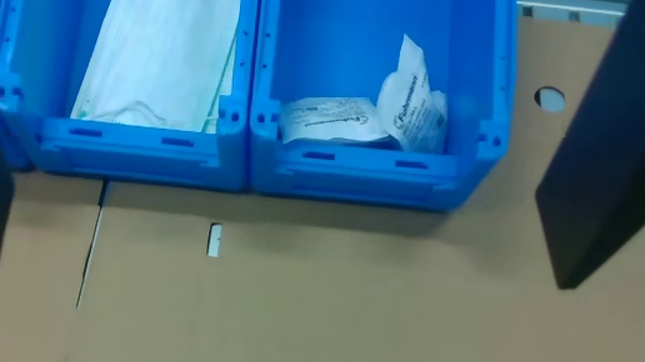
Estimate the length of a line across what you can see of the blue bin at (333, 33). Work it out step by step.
Real size ≈ 15.0 cm
Edges: (254, 94), (513, 94)
Apparent size = 513 − 254 = 259 px
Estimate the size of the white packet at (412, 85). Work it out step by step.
Real size ≈ 7.4 cm
Edges: (412, 41), (412, 151)
Apparent size = 151 − 41 = 110 px
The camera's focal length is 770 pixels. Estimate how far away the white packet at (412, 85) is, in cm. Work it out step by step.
Depth = focal length × real size ÷ apparent size = 770 × 7.4 ÷ 110 = 51.8 cm
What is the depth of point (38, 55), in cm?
51.7
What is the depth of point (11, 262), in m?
0.520
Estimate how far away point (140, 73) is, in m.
0.560
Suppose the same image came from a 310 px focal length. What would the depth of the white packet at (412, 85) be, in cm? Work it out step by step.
Depth = focal length × real size ÷ apparent size = 310 × 7.4 ÷ 110 = 20.9 cm
